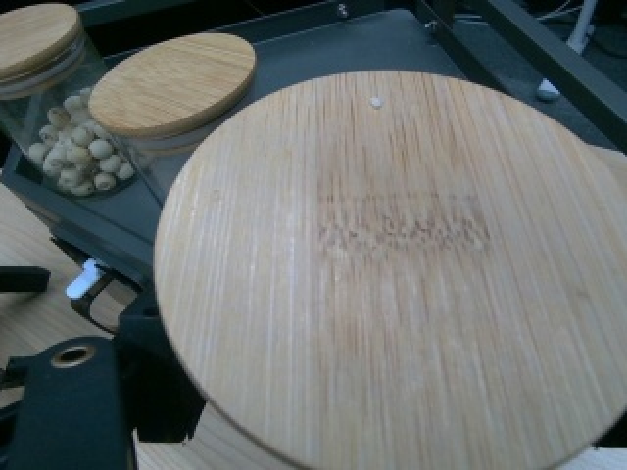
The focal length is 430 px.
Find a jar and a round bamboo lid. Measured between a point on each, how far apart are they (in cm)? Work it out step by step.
Jar: pixel (24, 63), depth ≈ 19.2 cm
Round bamboo lid: pixel (410, 288), depth ≈ 6.6 cm
Gap in the image plane ≈ 17.6 cm
Depth gap = 19.2 - 6.6 = 12.6 cm
Total distance = √(gap in the image plane² + depth gap²) = √(17.6² + 12.6²) = 21.6 cm
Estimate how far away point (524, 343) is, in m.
0.061
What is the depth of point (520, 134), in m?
0.086
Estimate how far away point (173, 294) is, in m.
0.066
